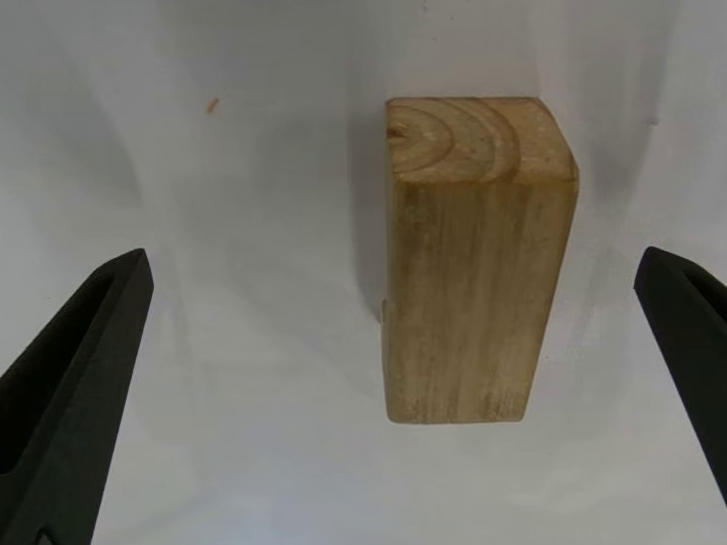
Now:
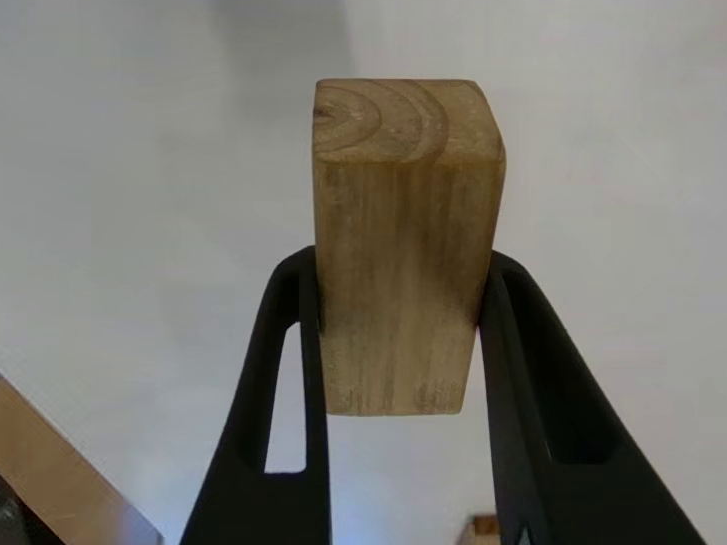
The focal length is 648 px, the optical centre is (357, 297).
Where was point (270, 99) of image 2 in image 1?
[334, 496]
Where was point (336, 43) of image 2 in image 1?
[394, 468]
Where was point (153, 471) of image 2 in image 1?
out of view
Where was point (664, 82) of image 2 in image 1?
[694, 491]
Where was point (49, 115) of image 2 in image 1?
[145, 501]
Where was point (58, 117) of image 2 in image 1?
[152, 502]
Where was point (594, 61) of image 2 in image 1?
[627, 479]
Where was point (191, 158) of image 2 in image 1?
[262, 527]
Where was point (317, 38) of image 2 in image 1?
[378, 465]
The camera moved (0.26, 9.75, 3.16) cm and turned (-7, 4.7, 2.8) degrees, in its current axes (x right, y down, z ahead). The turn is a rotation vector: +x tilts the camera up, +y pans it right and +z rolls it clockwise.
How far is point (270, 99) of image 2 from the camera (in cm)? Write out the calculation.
Match in image 1: (334, 496)
Lens distortion: small
Without the rotation = (334, 496) rotated by (7, -4.7, -2.8) degrees = (290, 415)
Parallax in y = 415 - 99 = 316 px
Pixels from centre = 415 - 297 = 118 px
Depth = (focal length * move down - pixels from centre * move ahead) / parallax = (648 * 9.75 - 118 * 3.16) / 316 = (6318 - 372.88) / 316 = 5945.12 / 316 = 18.8 cm
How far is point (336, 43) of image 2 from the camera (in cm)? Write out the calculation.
Match in image 1: (394, 468)
Lens distortion: small
Without the rotation = (394, 468) rotated by (7, -4.7, -2.8) degrees = (347, 385)
Parallax in y = 385 - 43 = 342 px
Pixels from centre = 385 - 297 = 88 px
Depth = (focal length * move down - pixels from centre * move ahead) / parallax = (648 * 9.75 - 88 * 3.16) / 342 = (6318 - 278.08) / 342 = 6039.92 / 342 = 17.7 cm
